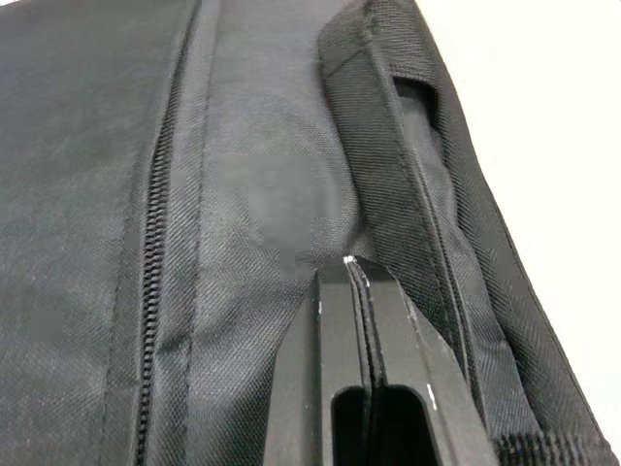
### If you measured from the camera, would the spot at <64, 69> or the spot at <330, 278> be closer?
spot at <330, 278>

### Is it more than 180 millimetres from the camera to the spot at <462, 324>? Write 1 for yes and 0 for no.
0

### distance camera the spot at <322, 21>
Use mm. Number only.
150

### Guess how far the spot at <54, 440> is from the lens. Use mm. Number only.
76

